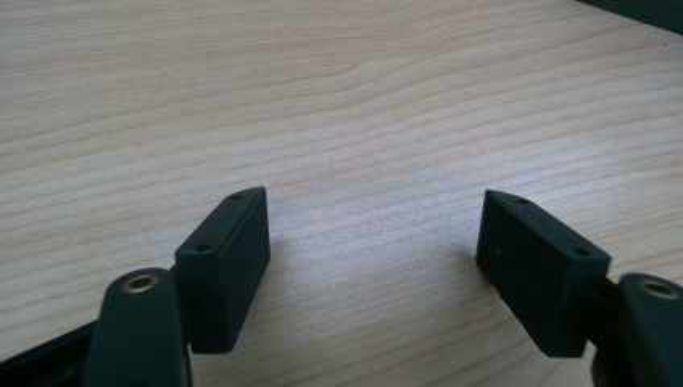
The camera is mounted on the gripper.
Input: The point at (604, 42) and the point at (633, 208): which one is nearer to the camera?
Output: The point at (633, 208).
Input: how much further is the point at (438, 20) than the point at (368, 170) from the cam
(in cm)
Output: 4.3 cm.
Input: Looking at this photo, what's the depth of the point at (580, 224), in cm?
Output: 11.5 cm.
Input: Checking: how far is the point at (490, 87) from my camera right now, in cm?
Output: 14.5 cm.
